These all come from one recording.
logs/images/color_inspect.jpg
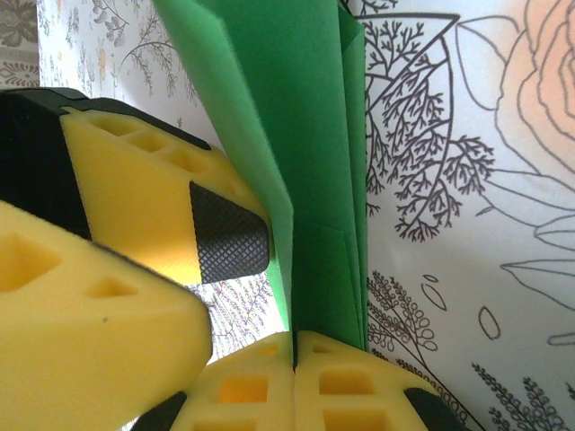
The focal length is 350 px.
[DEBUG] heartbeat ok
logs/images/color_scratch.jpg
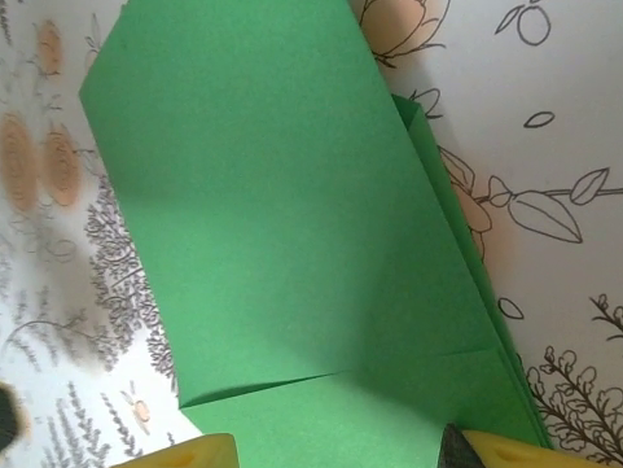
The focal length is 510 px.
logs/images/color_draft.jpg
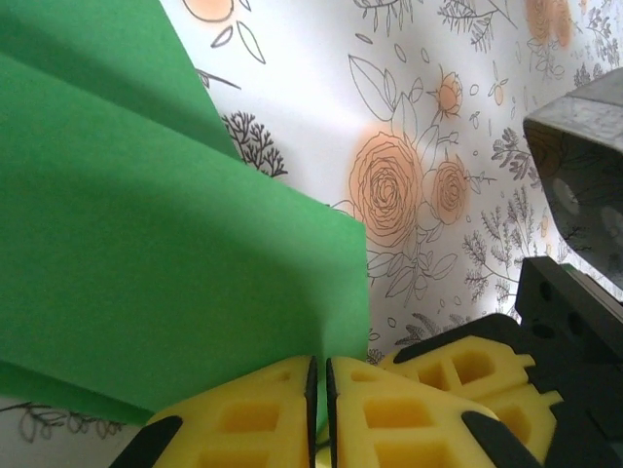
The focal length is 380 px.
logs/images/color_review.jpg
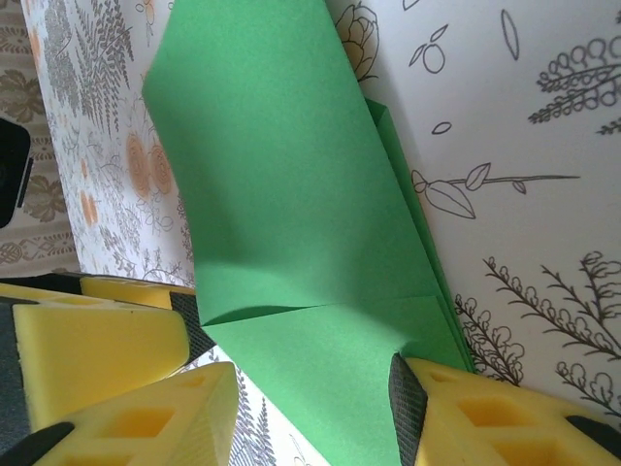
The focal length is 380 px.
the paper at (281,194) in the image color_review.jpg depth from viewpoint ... 10.8 cm
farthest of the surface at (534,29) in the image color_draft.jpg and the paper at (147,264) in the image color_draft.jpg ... the surface at (534,29) in the image color_draft.jpg
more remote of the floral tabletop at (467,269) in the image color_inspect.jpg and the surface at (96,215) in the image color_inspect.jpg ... the surface at (96,215) in the image color_inspect.jpg
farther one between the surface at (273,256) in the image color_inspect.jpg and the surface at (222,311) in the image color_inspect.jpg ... the surface at (222,311) in the image color_inspect.jpg
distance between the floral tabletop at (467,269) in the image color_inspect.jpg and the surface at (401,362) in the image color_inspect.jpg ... 2.7 cm
